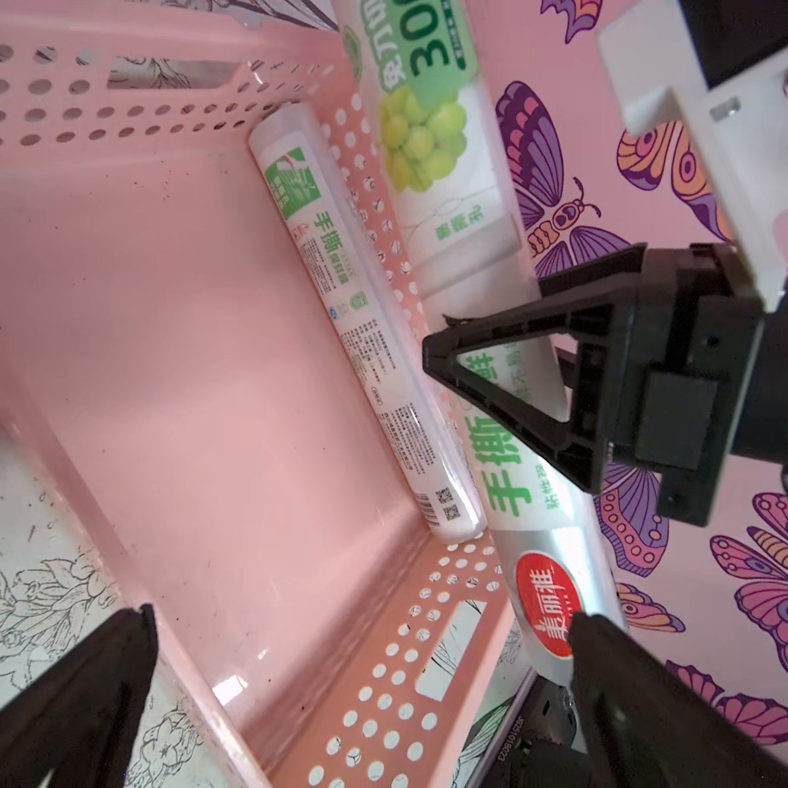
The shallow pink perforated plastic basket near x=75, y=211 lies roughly 22.4 cm from the fingertips.
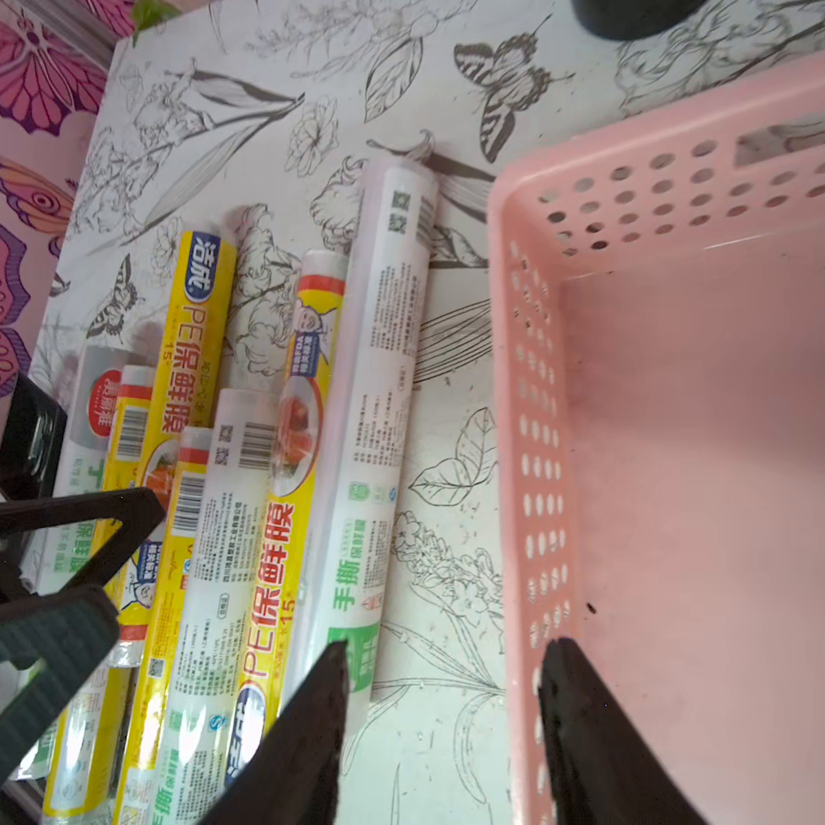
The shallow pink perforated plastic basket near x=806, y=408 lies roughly 19.7 cm from the fingertips.
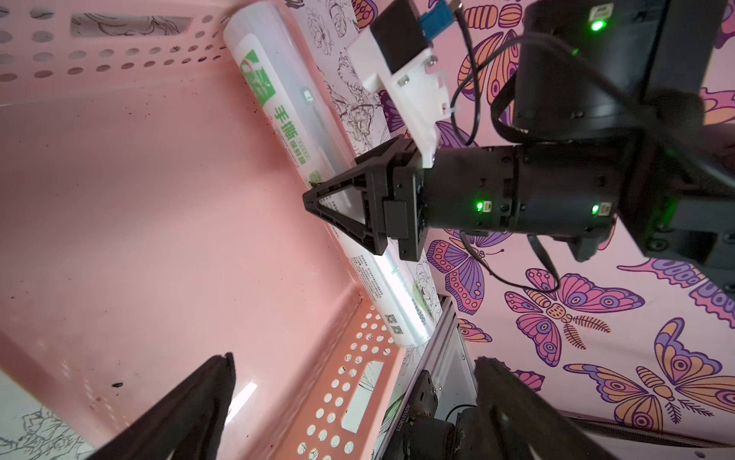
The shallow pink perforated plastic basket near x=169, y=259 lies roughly 17.2 cm from the fingertips.
